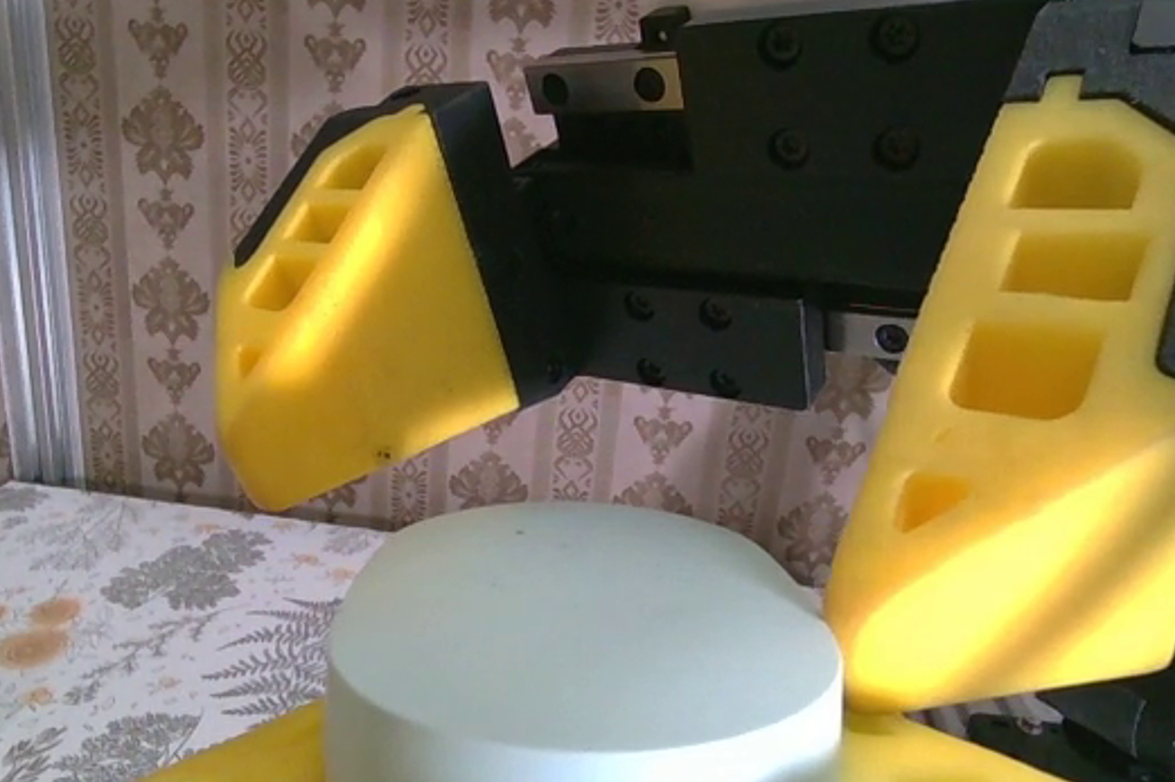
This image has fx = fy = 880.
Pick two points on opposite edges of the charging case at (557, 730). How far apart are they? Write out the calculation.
Physical span ≈ 3.6 cm
Edge pixels: (325, 730), (840, 730)
Span in pixels = 840 − 325 = 515 px
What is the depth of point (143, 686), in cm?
50.3
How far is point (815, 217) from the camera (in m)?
0.138
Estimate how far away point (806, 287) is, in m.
0.149
